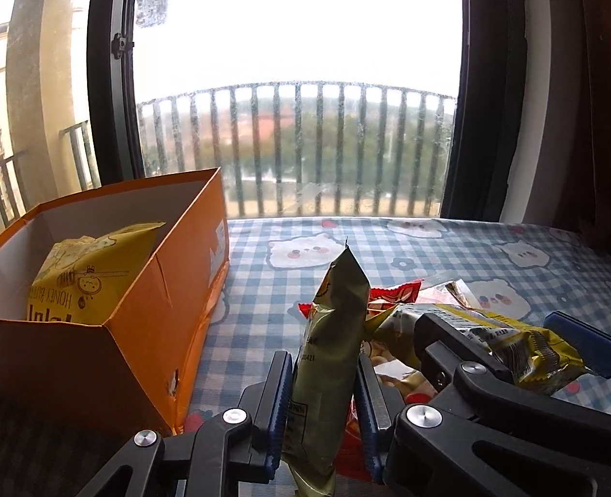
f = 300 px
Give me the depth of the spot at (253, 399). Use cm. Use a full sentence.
The spot at (253, 399) lies at roughly 8.2cm from the camera.
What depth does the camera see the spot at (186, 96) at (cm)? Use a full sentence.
In camera coordinates, the spot at (186, 96) has a depth of 54.3cm.
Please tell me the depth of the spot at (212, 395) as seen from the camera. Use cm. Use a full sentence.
From the lens, the spot at (212, 395) is about 19.3cm away.
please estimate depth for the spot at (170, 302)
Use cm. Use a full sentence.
The depth of the spot at (170, 302) is 16.2cm.
